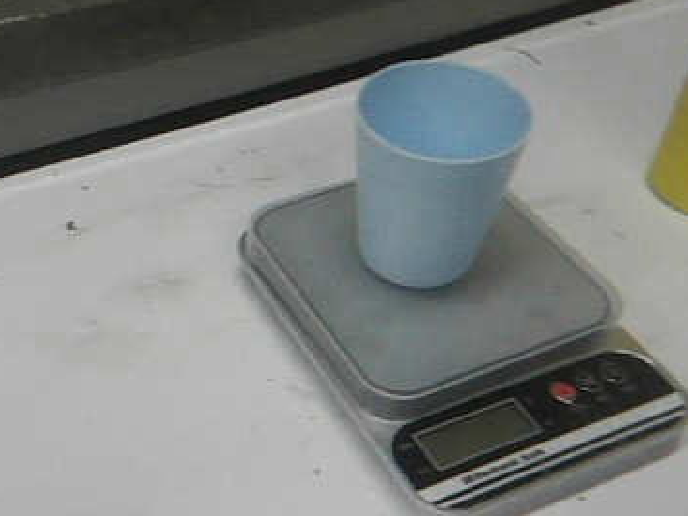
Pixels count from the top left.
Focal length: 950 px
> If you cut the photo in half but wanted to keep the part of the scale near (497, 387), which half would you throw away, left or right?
left
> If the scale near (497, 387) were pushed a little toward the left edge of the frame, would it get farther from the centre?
no
